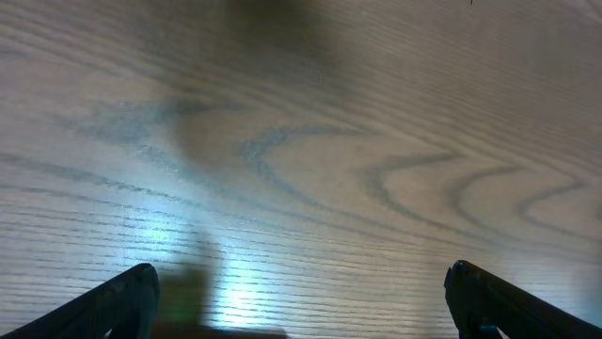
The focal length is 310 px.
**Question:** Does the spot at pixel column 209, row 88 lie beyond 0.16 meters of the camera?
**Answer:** yes

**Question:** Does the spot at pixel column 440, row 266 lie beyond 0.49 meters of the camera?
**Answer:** no

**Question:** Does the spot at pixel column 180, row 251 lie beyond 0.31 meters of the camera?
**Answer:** no

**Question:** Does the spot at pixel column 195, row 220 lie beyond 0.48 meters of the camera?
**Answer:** no

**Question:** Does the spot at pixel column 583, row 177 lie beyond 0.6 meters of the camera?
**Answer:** no

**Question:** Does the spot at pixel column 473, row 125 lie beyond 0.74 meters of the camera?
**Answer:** no

